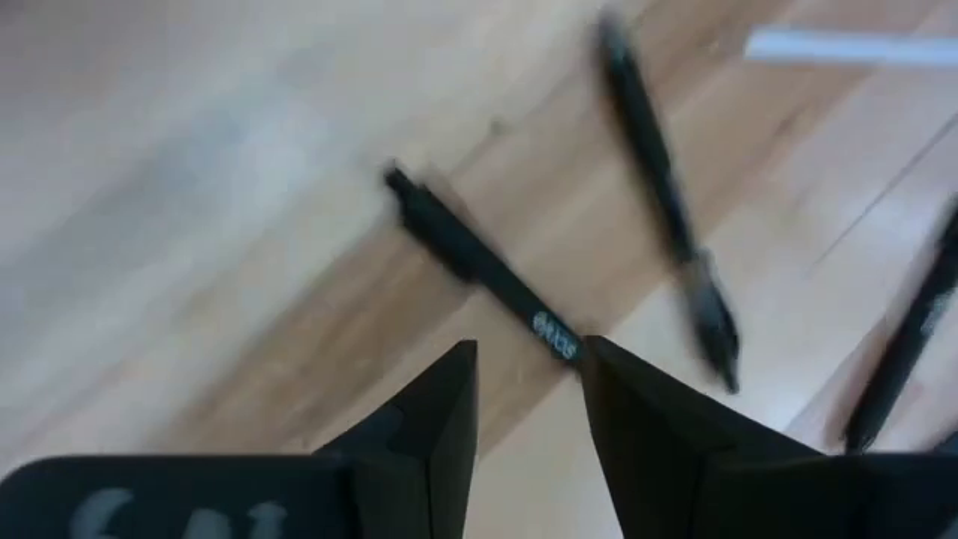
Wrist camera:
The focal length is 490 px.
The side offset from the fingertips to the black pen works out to 0.9 cm to the left.
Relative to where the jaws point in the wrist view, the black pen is 0.5 cm up.
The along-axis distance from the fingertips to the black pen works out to 4.6 cm.
